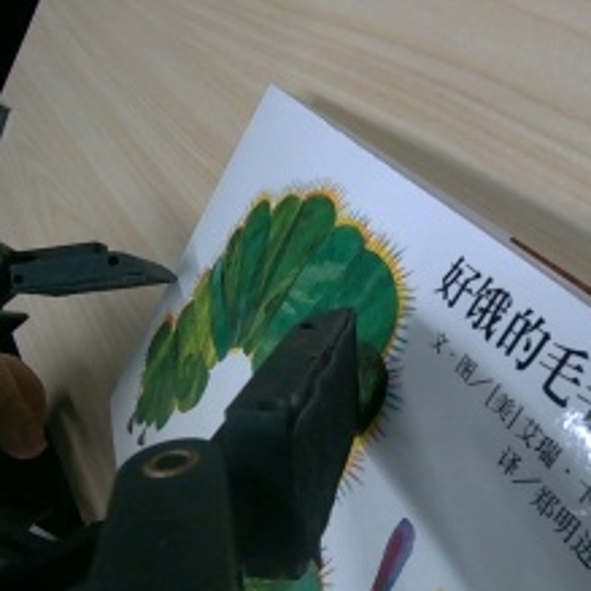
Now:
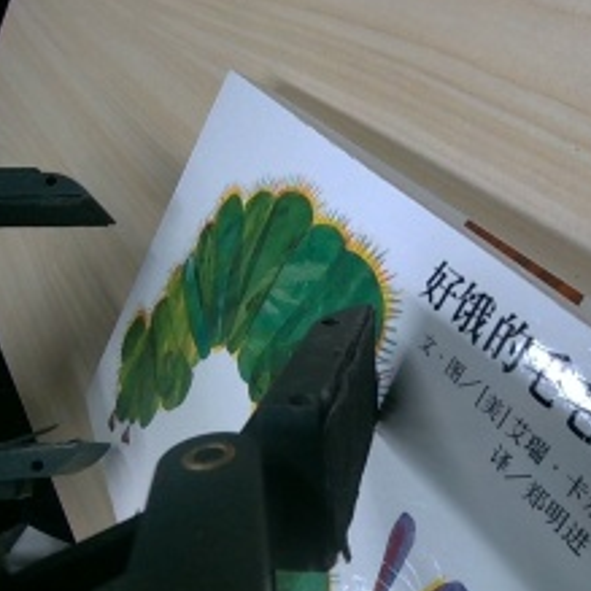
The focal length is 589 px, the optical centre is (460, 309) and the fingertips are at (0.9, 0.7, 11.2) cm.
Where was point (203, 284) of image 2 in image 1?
[227, 288]
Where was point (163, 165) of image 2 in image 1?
[196, 176]
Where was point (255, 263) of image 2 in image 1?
[277, 265]
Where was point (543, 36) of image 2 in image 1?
[588, 67]
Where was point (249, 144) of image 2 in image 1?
[281, 151]
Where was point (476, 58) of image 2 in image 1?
[519, 84]
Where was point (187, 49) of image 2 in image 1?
[223, 61]
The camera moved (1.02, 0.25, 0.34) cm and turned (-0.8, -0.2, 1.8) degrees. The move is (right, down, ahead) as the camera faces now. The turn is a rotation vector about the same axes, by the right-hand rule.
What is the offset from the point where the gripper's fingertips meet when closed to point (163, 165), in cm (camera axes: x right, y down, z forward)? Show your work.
Same point in image 1: (196, 176)
Lens distortion: small
Corrected for the turn = (196, 176) rotated by (0.8, 0.2, -1.8) degrees = (193, 176)
Shift in x = 193 - 163 = 30 px
Pixels from centre = 193 - 460 = -267 px
Depth = (focal length * move right - pixels from centre * move ahead) / shift = (589 * 1.02 - (-267) * 0.34) / 30 = (600.78 - (-90.78)) / 30 = 691.56 / 30 = 23.1 cm
Right of the camera = (x - centre x) * depth / focal length = (163 - 460) * 23.1 / 589 = -11.6 cm
Down from the camera = (y - centre y) * depth / focal length = (165 - 309) * 23.1 / 589 = -5.6 cm
Offset = (right, down, depth) - fingertips = (-11.6, -5.6, 23.1) - (0.9, 0.7, 11.2) = (-12.5, -6.3, 11.9) cm
Between the fingers? no
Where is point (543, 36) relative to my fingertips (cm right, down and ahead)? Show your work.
Same point in image 1: (588, 67)
Lens distortion: small
Corrected for the turn = (588, 67) rotated by (0.8, 0.2, -1.8) degrees = (583, 53)
Shift in x = 583 - 543 = 40 px
Pixels from centre = 583 - 460 = 123 px
Depth = (focal length * move right - pixels from centre * move ahead) / shift = (589 * 1.02 - 123 * 0.34) / 40 = (600.78 - 41.82) / 40 = 558.96 / 40 = 14.0 cm
Right of the camera = (x - centre x) * depth / focal length = (543 - 460) * 14.0 / 589 = 2.0 cm
Down from the camera = (y - centre y) * depth / focal length = (36 - 309) * 14.0 / 589 = -6.5 cm
Offset = (right, down, depth) - fingertips = (2.0, -6.5, 14.0) - (0.9, 0.7, 11.2) = (1.1, -7.2, 2.8) cm
Between the fingers? no
